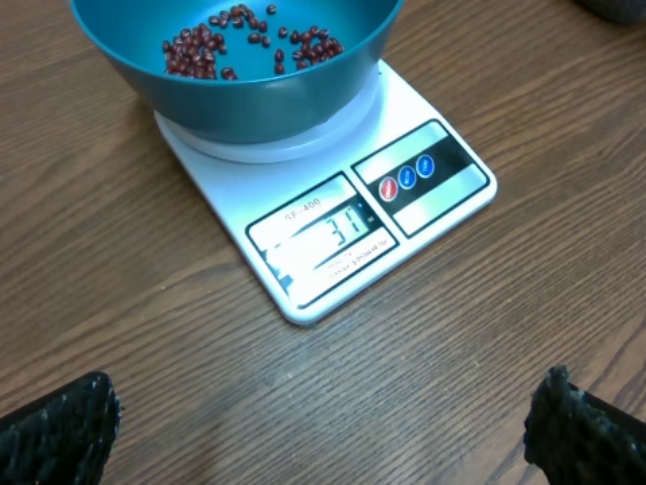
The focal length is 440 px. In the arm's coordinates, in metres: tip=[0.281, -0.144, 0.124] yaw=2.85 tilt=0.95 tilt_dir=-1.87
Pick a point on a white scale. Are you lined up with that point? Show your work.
White scale: pixel (334, 200)
Where the gripper would land if lowered straight down: (326, 442)
Gap right in the image ≈ 0.002 m
Gap up in the image ≈ 0.125 m
Image right, in the arm's axes = (cos(yaw), sin(yaw)) = (cos(2.85), sin(2.85)) = (-0.958, 0.287)
Image up, in the arm's axes = (-sin(yaw), cos(yaw)) = (-0.287, -0.958)
Move = gap right * image right + gap up * image up = 0.002 * (-0.958, 0.287) + 0.125 * (-0.287, -0.958) = (-0.038, -0.119) m
New position = tip + move = (0.281, -0.144) + (-0.038, -0.119) = (0.243, -0.263) m
Length of the move = sqrt((-0.038)^2 + (-0.119)^2) = 0.125 m
Lined up (within 0.02 m)? 0.125 >= 0.02, so no
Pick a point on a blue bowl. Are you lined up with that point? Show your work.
Blue bowl: pixel (265, 107)
Where the gripper would land if lowered straight down: (326, 442)
Gap right in the image ≈ -0.029 m
Gap up in the image ≈ 0.132 m
Image right, in the arm's axes = (cos(yaw), sin(yaw)) = (cos(2.85), sin(2.85)) = (-0.958, 0.287)
Image up, in the arm's axes = (-sin(yaw), cos(yaw)) = (-0.287, -0.958)
Move = gap right * image right + gap up * image up = -0.029 * (-0.958, 0.287) + 0.132 * (-0.287, -0.958) = (-0.010, -0.135) m
New position = tip + move = (0.281, -0.144) + (-0.010, -0.135) = (0.271, -0.279) m
Length of the move = sqrt((-0.010)^2 + (-0.135)^2) = 0.135 m
Lined up (within 0.02 m)? 0.135 >= 0.02, so no
